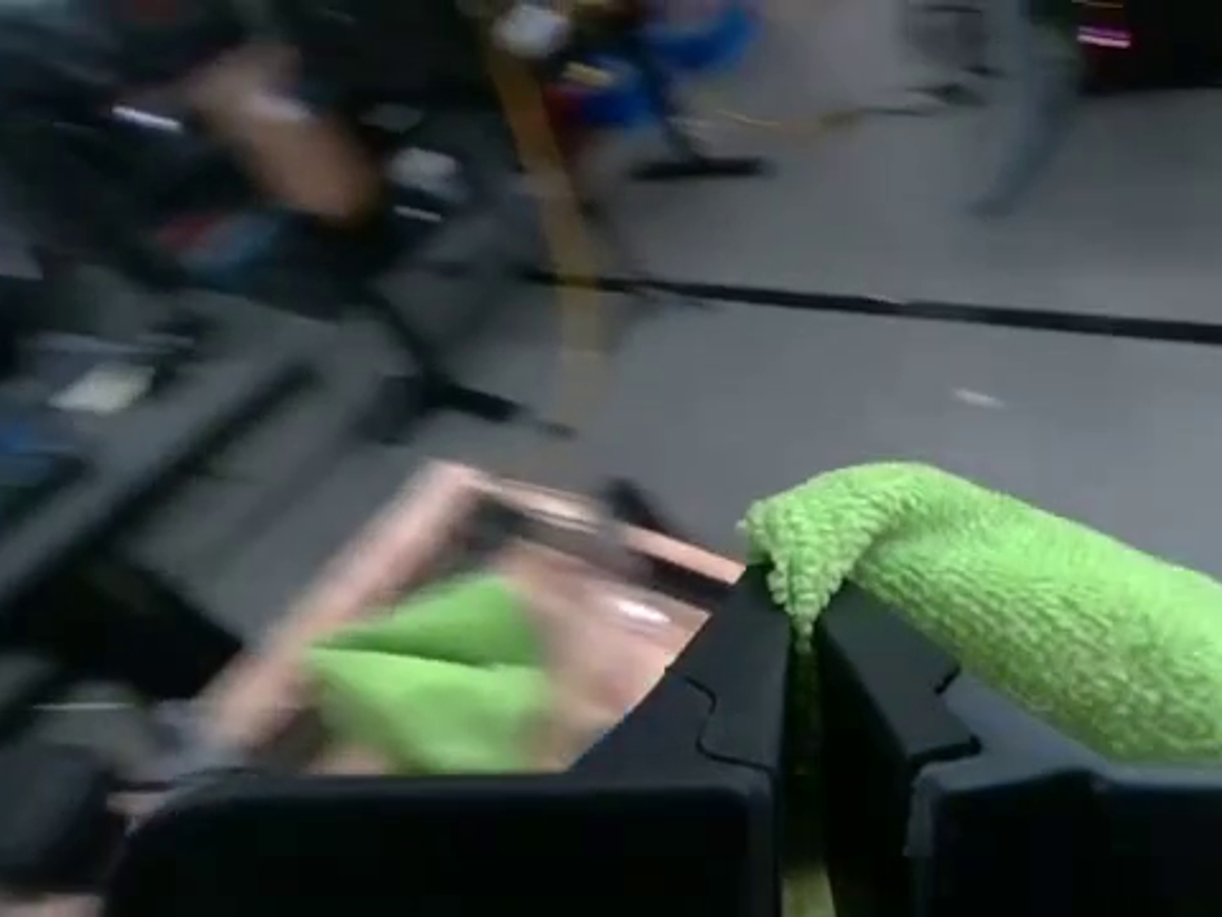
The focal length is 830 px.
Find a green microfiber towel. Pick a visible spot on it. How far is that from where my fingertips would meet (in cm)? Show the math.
Where the fingertips would meet: at (803, 601), depth ≈ 10.9 cm
Green microfiber towel: at (431, 676), depth ≈ 53.3 cm
Ahead = object depth - fingertip depth = 53.3 - 10.9 = 42.4 cm
Right of the fingertips ≈ -19.9 cm
Down from the fingertips ≈ 12.1 cm
Straight-line distance = √(ahead² + right² + down²) = √(42.4² + (-19.9)² + 12.1²) = 48.4 cm
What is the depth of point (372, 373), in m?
3.04
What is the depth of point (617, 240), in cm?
326.4
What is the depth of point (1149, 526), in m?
1.53
